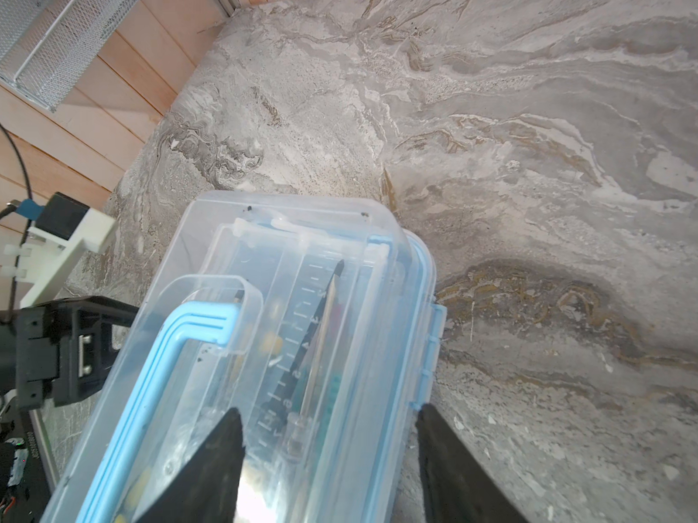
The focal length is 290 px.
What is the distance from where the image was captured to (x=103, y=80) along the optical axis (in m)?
0.500

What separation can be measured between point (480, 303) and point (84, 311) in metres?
0.287

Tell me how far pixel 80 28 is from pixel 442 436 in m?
0.620

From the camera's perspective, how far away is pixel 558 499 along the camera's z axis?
168 mm

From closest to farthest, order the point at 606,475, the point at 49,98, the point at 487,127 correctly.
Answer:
the point at 606,475 < the point at 487,127 < the point at 49,98

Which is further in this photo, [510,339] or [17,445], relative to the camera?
[17,445]

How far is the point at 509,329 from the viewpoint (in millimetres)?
204

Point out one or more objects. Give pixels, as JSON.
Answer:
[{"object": "pencil", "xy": [324, 334]}]

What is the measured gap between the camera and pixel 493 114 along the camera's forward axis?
0.873 feet

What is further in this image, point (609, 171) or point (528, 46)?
point (528, 46)

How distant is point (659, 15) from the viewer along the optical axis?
243 millimetres

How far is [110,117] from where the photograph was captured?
1.731 feet

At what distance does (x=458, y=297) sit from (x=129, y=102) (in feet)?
2.276

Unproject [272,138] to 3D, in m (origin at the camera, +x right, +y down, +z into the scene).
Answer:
(-0.102, -0.151, 0.373)

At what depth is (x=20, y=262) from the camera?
214mm

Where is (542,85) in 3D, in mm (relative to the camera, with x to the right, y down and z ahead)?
(161, -140, 259)

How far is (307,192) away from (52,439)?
422 mm

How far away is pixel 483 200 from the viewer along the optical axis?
0.795 ft
